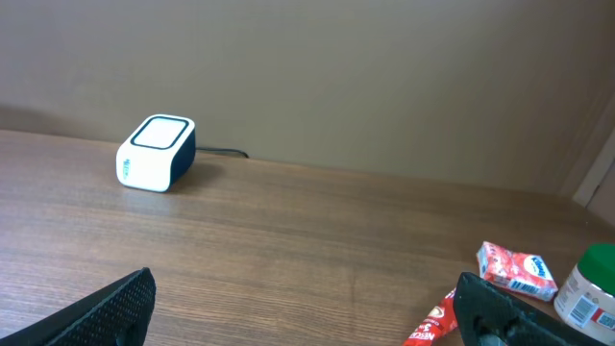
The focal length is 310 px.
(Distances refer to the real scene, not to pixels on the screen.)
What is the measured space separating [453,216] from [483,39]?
0.305 metres

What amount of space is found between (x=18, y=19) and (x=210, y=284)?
60.8 cm

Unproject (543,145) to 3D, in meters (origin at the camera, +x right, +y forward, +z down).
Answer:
(0.464, 0.600, -0.051)

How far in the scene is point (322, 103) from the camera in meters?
0.587

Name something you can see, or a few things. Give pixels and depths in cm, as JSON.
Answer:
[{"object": "red stick", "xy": [433, 322], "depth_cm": 28.9}]

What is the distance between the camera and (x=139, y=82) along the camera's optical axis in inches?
23.18

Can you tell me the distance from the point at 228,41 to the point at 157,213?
1.045 ft

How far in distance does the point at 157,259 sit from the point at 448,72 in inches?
21.41

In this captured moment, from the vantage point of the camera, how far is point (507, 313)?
2.77 inches

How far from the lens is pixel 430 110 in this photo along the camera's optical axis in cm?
58.2

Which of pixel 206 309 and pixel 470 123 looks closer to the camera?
pixel 206 309

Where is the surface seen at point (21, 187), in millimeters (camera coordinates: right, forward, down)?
(-418, 455, 24)

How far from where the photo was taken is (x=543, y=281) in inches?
14.01

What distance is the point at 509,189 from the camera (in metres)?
0.636

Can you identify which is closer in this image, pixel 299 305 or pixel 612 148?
pixel 299 305

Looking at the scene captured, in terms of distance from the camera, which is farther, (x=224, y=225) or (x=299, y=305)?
(x=224, y=225)

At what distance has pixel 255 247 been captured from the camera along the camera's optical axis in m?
0.393

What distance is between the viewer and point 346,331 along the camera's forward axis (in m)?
0.297
